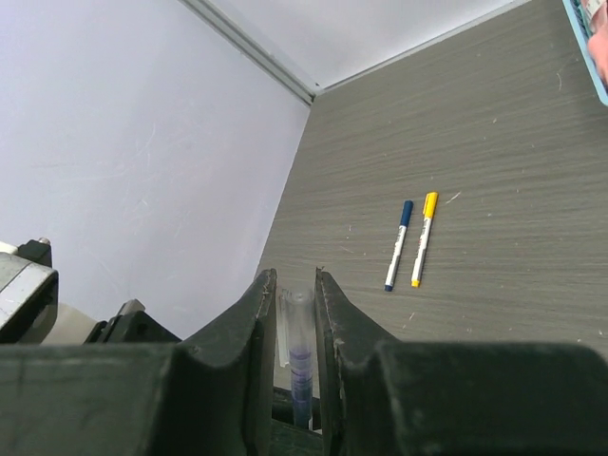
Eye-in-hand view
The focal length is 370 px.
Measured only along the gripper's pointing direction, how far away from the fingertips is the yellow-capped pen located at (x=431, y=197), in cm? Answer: Counting only the direction the gripper points, the yellow-capped pen located at (x=431, y=197) is ahead of the jaw tips by 29.3 cm.
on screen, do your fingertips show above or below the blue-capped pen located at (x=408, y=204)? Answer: In the 2D image, the fingertips are below the blue-capped pen located at (x=408, y=204).
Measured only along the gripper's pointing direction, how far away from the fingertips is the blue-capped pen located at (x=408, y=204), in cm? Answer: Counting only the direction the gripper points, the blue-capped pen located at (x=408, y=204) is ahead of the jaw tips by 30.3 cm.
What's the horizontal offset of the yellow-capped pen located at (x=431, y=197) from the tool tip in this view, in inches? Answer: The sideways correction needed to align the end effector with the yellow-capped pen located at (x=431, y=197) is 7.4 in right.
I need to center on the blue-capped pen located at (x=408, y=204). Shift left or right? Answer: Relative to my fingers, the blue-capped pen located at (x=408, y=204) is on my right.
